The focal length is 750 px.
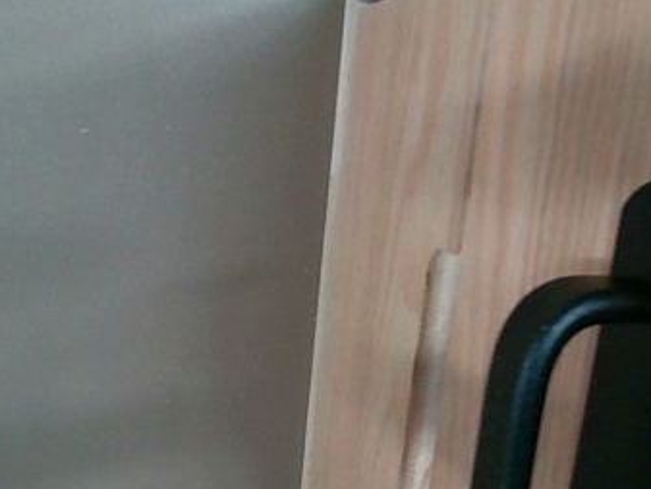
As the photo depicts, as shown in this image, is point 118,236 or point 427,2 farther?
point 118,236

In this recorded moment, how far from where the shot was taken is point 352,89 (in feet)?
1.198

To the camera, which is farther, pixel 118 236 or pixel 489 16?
pixel 118 236

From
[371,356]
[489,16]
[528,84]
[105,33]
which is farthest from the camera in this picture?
[105,33]

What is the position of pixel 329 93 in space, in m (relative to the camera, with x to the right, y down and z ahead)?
(0.003, -0.075, 0.385)

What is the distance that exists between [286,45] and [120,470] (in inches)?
9.14

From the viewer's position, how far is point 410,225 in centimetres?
28.3

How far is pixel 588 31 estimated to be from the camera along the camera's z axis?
0.179 metres

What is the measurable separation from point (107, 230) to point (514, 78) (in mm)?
226

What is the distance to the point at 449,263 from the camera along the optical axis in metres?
0.249

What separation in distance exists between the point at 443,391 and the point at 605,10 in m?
0.127

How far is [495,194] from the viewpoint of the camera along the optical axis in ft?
0.716

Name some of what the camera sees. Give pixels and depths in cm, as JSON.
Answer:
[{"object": "black oblong handle", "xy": [644, 404], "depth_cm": 14.3}, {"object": "black bar", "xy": [509, 484], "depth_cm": 13.9}]

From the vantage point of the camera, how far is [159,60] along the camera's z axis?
14.27 inches

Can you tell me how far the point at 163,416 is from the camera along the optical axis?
392 mm

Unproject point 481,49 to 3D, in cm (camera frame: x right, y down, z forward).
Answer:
(4.9, -6.0, 23.4)

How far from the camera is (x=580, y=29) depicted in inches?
7.15
